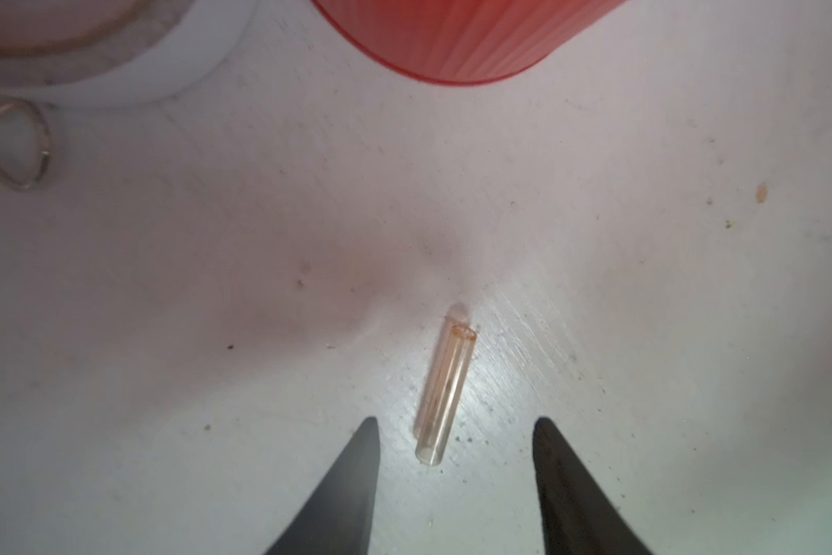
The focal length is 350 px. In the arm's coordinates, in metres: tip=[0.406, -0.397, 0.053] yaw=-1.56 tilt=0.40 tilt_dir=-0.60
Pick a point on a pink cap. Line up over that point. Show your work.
Pink cap: pixel (443, 390)
Going straight down, the gripper lands at: (434, 376)
Offset right in the image ~ 0.004 m
Offset up in the image ~ -0.006 m
Image right, in the arm's axes = (cos(yaw), sin(yaw)) = (cos(-1.56), sin(-1.56)) = (0.011, -1.000)
Image up, in the arm's axes = (-sin(yaw), cos(yaw)) = (1.000, 0.011)
Move = offset right * image right + offset up * image up = 0.004 * (0.011, -1.000) + (-0.006) * (1.000, 0.011) = (-0.006, -0.004) m
New position = tip + move = (0.406, -0.397) + (-0.006, -0.004) = (0.400, -0.401) m
Distance to move = sqrt((-0.006)**2 + (-0.004)**2) = 0.007 m
Lined up to begin with (within 0.02 m)? 0.007 < 0.02, so yes
